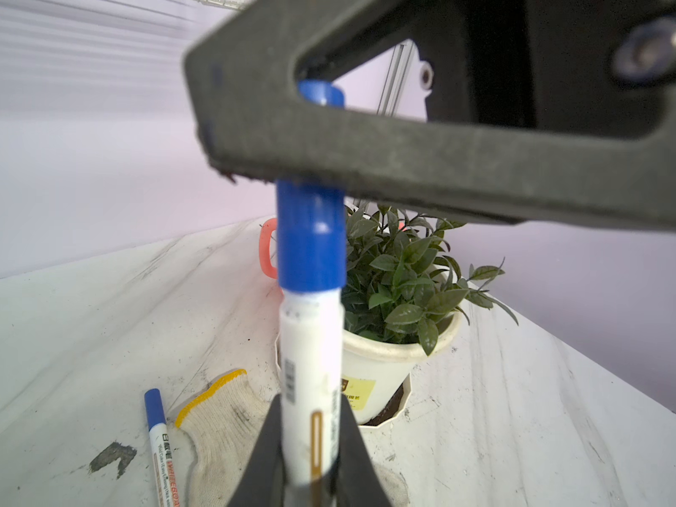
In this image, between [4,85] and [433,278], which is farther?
[4,85]

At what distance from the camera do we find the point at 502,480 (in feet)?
0.989

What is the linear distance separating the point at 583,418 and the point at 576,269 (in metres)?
0.235

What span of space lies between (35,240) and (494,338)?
649 millimetres

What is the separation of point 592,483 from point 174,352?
1.524ft

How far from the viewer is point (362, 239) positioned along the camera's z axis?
22.1 cm

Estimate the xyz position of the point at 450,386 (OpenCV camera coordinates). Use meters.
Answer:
(0.138, 0.155, 0.374)

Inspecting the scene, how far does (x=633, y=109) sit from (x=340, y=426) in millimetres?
74

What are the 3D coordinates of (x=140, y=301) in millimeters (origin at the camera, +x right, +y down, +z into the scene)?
(-253, 57, 344)

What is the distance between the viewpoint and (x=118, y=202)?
0.370 meters

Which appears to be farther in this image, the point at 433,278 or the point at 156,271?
the point at 156,271

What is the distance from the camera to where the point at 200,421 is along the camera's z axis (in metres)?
0.253

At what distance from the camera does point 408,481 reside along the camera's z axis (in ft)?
0.906

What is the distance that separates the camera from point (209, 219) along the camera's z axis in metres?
0.488

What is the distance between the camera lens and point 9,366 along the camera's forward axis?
24.8 cm

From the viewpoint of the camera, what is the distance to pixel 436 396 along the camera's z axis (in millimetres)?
357

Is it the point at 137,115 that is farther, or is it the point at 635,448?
the point at 635,448

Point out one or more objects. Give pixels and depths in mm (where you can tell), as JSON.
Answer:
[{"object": "round white plastic tub", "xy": [379, 364], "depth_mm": 224}, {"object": "short glossy tube", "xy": [311, 237]}]
